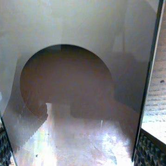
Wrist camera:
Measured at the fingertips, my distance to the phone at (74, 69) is 1.9 inches.
